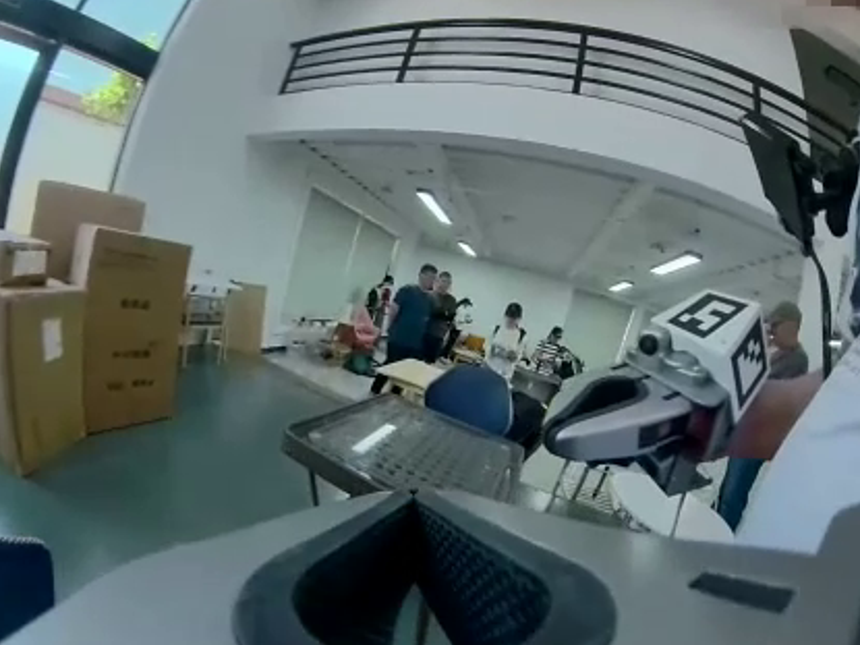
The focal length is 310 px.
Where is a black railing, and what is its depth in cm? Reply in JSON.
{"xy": [371, 61], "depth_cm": 261.8}
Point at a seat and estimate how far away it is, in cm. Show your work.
Position in the image: (473, 395)
Opposite edges: (437, 379), (513, 411)
Size in pixels = sqrt((513 - 437)**2 + (411 - 379)**2) = 82 px
Actual size ~ 42.3 cm
Depth = focal length * actual size / size in pixels = 310 * 42.3 / 82 = 159.9 cm
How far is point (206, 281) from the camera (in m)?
2.776
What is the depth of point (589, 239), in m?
4.159
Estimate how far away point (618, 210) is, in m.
2.791
